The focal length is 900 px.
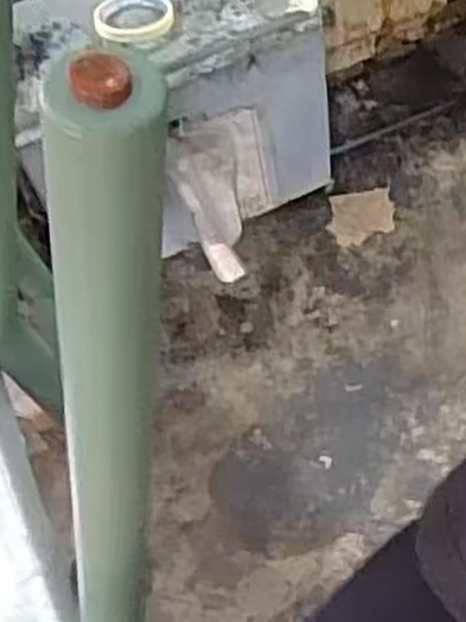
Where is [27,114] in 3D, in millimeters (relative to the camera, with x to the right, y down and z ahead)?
(-229, -217, 1085)

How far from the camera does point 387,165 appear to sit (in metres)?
1.706

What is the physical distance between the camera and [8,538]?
697mm

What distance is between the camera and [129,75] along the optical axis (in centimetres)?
29.3

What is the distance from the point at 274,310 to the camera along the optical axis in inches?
61.85

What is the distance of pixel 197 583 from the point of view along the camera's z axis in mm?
1324

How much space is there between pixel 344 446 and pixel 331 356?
0.173 m

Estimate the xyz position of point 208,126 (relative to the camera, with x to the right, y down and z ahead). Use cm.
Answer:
(-2.9, -23.2, 120.2)

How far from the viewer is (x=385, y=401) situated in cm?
145.3

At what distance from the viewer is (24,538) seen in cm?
69.1

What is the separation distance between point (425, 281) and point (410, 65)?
389 mm

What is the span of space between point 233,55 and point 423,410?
2.067 ft

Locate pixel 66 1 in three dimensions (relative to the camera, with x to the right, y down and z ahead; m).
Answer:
(-0.199, -0.372, 1.185)

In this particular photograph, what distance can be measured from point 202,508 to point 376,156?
742 millimetres

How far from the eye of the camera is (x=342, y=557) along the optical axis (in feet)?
4.315

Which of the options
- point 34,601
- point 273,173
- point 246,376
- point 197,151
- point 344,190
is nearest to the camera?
point 34,601

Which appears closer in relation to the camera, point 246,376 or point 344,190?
point 246,376

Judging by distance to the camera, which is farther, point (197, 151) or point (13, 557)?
point (197, 151)

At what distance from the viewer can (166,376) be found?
1.526 m

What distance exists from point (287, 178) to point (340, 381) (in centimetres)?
35.1

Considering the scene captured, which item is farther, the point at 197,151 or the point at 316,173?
the point at 316,173

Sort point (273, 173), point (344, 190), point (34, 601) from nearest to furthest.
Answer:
1. point (34, 601)
2. point (273, 173)
3. point (344, 190)

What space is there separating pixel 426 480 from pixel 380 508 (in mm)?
86
